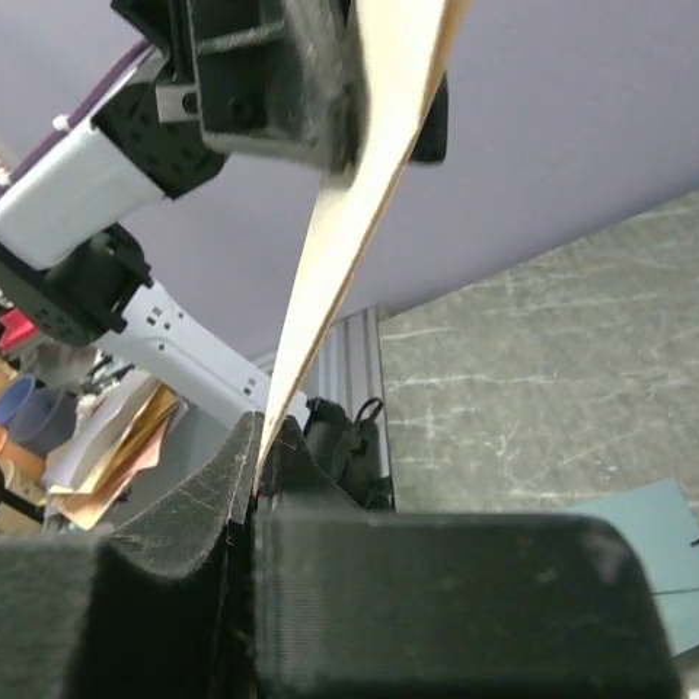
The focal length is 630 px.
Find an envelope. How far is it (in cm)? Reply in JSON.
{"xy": [645, 510], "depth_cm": 52.4}
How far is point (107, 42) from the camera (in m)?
0.678
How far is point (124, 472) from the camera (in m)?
0.873
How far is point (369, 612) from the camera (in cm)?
3.1
